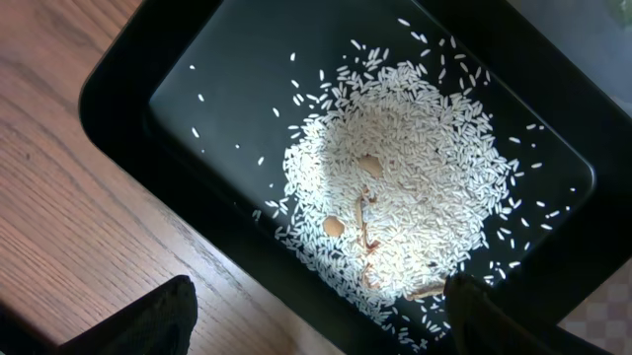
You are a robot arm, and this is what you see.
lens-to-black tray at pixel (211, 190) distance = 206 mm
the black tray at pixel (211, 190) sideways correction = Left 68 mm
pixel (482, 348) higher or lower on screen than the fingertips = Lower
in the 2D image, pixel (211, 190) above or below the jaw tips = Above
